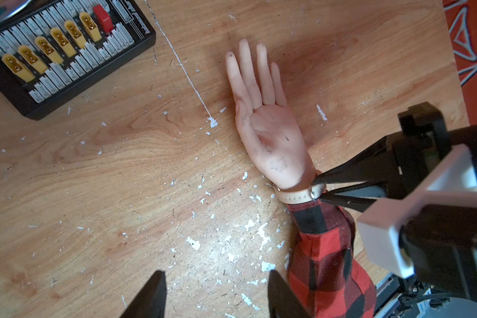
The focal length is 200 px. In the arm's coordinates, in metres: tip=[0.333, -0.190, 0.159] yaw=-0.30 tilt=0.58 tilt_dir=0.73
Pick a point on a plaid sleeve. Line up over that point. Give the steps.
Plaid sleeve: at (331, 284)
Going straight down, the gripper lands at: (177, 217)
Error right in the picture ≈ 0.174 m
Error up in the picture ≈ -0.076 m
Picture right, in the arm's axes = (cos(yaw), sin(yaw)) = (cos(-0.30), sin(-0.30)) = (0.955, -0.296)
Picture up, in the arm's axes = (-sin(yaw), cos(yaw)) = (0.296, 0.955)
Move = error right · picture right + error up · picture up = 0.174 · (0.955, -0.296) + (-0.076) · (0.296, 0.955) = (0.144, -0.124) m
New position = tip + move = (0.333, -0.190) + (0.144, -0.124) = (0.477, -0.314) m
Length of the move = √(0.144² + (-0.124)²) = 0.190 m
Lined up to begin with (within 0.02 m)? 0.190 ≥ 0.02, so no
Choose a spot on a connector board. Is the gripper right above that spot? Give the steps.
Connector board: at (61, 45)
Going straight down, the gripper lands at: (177, 217)
Error right in the picture ≈ -0.107 m
Error up in the picture ≈ 0.156 m
Picture right, in the arm's axes = (cos(yaw), sin(yaw)) = (cos(-0.30), sin(-0.30)) = (0.955, -0.296)
Picture up, in the arm's axes = (-sin(yaw), cos(yaw)) = (0.296, 0.955)
Move = error right · picture right + error up · picture up = -0.107 · (0.955, -0.296) + 0.156 · (0.296, 0.955) = (-0.056, 0.181) m
New position = tip + move = (0.333, -0.190) + (-0.056, 0.181) = (0.277, -0.009) m
Length of the move = √((-0.056)² + 0.181²) = 0.189 m
Lined up (within 0.02 m)? 0.189 ≥ 0.02, so no
